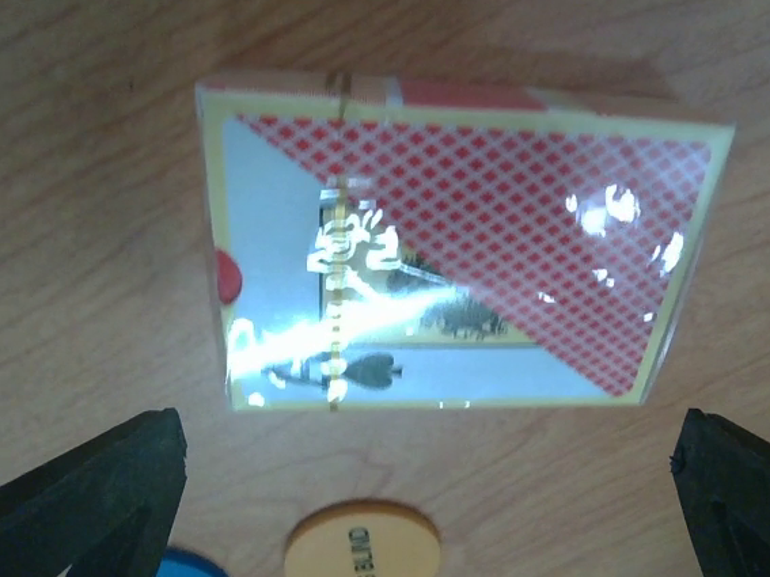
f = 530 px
> What planar move lines the claw up with the red-backed card deck, no forward motion (inches)?
0.0 in right, 1.2 in up
> How much more forward travel do the fingers need to be level with the red-backed card deck (inches)?
0.6 in
